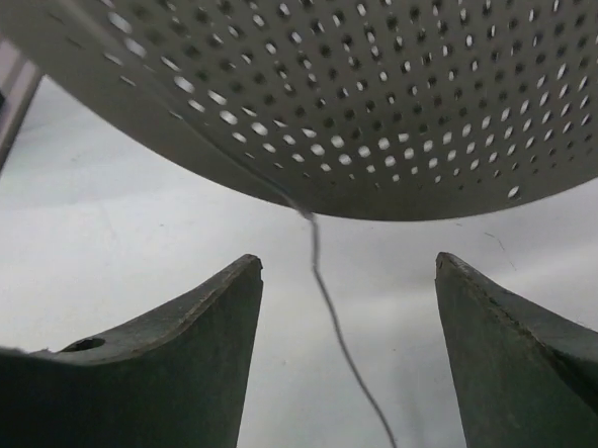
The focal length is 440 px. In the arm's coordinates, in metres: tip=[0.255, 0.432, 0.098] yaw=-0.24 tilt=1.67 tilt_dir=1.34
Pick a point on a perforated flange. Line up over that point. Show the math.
Perforated flange: pixel (426, 93)
Going straight down, the gripper lands at: (340, 372)
Gap right in the picture: about 0.013 m
Gap up in the picture: about -0.016 m, after correcting for the viewing angle (in raw pixels, the point is above the landing spot)
Picture right, in the arm's axes = (cos(yaw), sin(yaw)) = (cos(-0.24), sin(-0.24)) = (0.971, -0.238)
Picture up, in the arm's axes = (-sin(yaw), cos(yaw)) = (0.238, 0.971)
Move = gap right * picture right + gap up * picture up = 0.013 * (0.971, -0.238) + (-0.016) * (0.238, 0.971) = (0.009, -0.019) m
Goal = tip + move = (0.255, 0.432) + (0.009, -0.019) = (0.264, 0.413) m
Distance to move = sqrt(0.009^2 + (-0.019)^2) = 0.021 m
Lined up already (within 0.02 m)? 0.021 >= 0.02, so no
